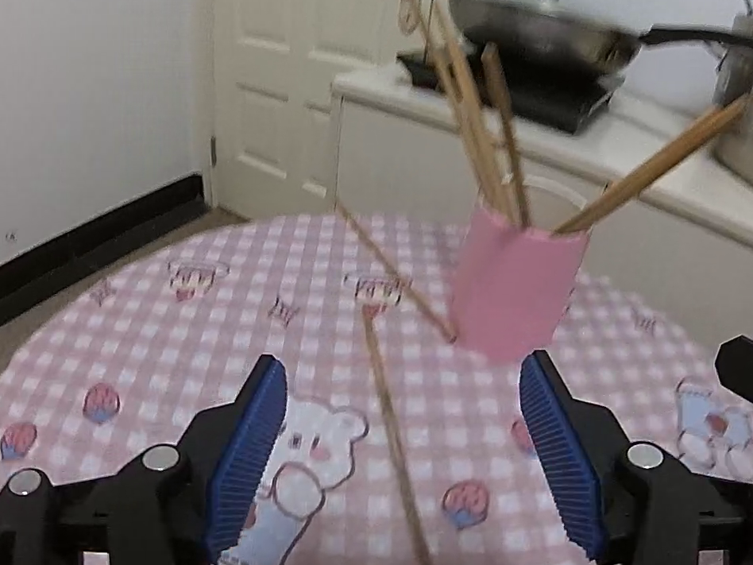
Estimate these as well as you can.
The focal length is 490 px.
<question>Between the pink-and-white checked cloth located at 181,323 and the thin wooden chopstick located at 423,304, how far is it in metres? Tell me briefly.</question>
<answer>Close to 0.188 meters.</answer>
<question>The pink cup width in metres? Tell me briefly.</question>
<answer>About 0.081 meters across.</answer>
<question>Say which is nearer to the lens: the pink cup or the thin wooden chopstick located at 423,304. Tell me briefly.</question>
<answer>The pink cup is closest.</answer>
